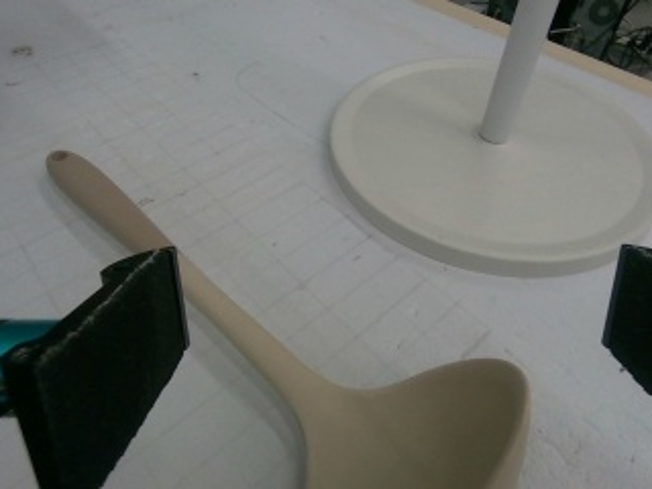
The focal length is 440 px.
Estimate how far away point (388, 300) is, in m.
0.214
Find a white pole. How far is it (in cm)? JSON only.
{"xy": [500, 106], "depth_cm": 26.4}
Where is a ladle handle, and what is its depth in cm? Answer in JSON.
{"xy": [86, 186], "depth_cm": 24.2}
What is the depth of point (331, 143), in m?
0.277
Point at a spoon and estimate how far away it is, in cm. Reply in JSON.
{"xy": [377, 432], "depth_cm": 16.6}
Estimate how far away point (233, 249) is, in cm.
23.2
